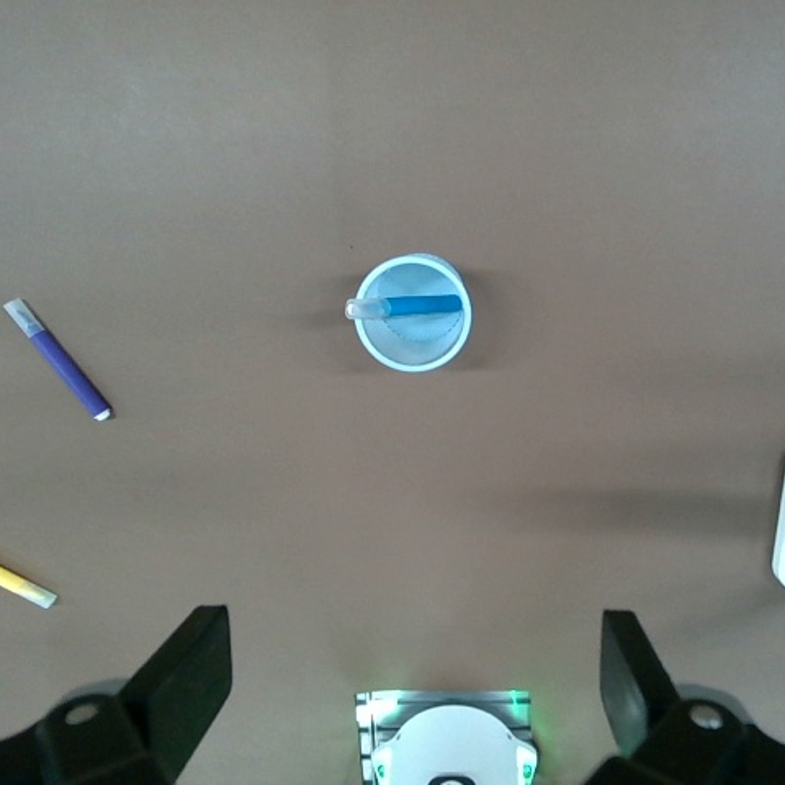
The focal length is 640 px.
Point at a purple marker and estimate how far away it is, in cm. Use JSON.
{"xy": [43, 339], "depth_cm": 58.6}
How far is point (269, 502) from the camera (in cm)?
64.2
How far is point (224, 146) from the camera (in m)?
0.545
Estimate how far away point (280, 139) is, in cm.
54.3
